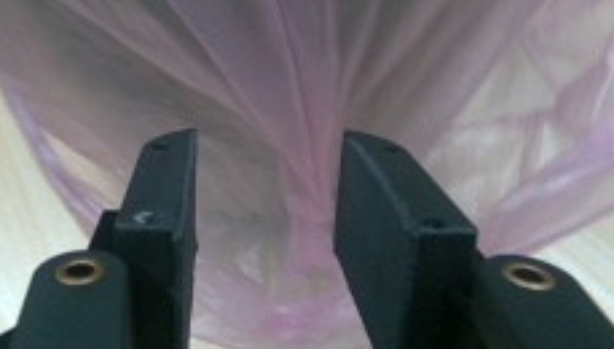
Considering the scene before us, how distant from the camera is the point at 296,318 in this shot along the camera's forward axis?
0.793 feet

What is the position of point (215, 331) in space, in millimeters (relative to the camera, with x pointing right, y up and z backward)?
(-37, -63, -237)

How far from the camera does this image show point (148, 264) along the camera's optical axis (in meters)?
0.073

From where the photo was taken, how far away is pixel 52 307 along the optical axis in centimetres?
6.0

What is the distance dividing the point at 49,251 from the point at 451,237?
9.08 inches

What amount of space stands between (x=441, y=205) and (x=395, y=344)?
20 mm

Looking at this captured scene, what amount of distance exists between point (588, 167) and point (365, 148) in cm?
20.9

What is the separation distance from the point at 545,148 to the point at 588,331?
0.743 feet

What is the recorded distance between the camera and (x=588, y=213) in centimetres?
27.5

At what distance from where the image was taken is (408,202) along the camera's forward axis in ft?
0.271

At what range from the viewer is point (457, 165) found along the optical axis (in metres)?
0.278

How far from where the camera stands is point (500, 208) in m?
0.272

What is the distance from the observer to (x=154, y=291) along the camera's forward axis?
7.4 centimetres

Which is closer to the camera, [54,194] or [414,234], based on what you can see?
[414,234]

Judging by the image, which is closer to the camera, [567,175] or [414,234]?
[414,234]

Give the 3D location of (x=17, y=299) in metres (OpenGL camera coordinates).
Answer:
(-0.129, -0.056, -0.247)

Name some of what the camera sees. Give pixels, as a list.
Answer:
- bag (288, 175)
